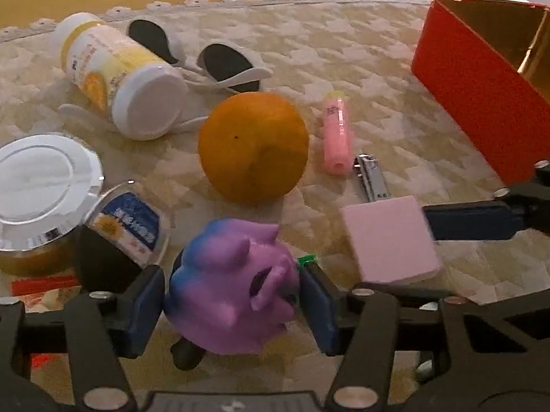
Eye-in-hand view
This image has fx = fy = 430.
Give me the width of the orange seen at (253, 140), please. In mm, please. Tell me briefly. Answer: About 50 mm.
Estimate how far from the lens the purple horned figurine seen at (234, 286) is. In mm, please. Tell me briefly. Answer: 126 mm or so.
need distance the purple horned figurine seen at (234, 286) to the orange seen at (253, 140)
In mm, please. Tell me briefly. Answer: Looks like 73 mm.
